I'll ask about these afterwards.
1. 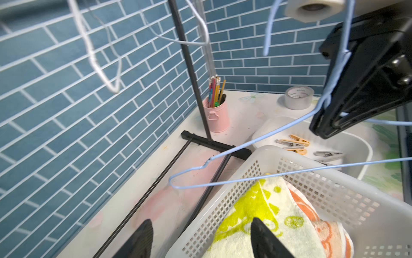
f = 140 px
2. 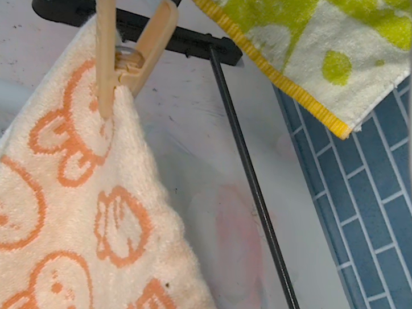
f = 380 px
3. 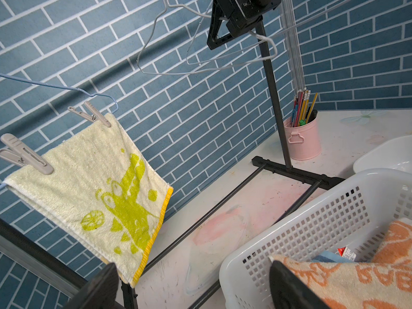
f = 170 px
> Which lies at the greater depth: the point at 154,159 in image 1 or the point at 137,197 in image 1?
the point at 154,159 in image 1
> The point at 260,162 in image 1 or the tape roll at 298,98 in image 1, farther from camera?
the tape roll at 298,98 in image 1
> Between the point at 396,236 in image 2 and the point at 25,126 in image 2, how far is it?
about 53.1cm
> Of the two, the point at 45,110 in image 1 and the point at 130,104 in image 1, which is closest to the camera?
the point at 45,110 in image 1
